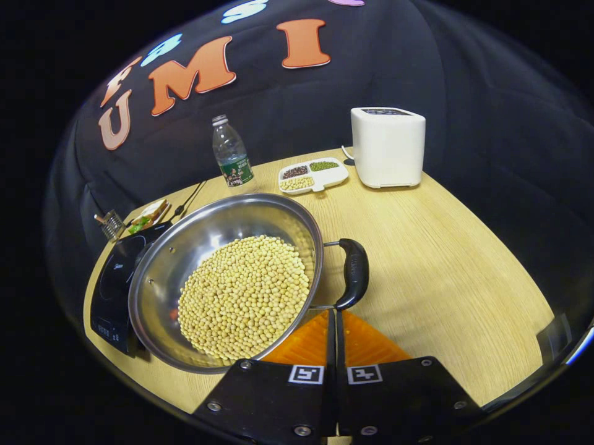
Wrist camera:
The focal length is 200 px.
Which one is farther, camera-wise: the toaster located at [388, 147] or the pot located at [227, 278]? The toaster is the farther one.
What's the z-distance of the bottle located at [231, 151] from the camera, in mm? 339 mm.
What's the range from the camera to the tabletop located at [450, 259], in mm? Maybe 186 mm.
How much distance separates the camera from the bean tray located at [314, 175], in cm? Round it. That's 43 cm.
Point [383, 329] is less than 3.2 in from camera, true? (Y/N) N
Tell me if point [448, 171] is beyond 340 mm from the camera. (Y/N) Y
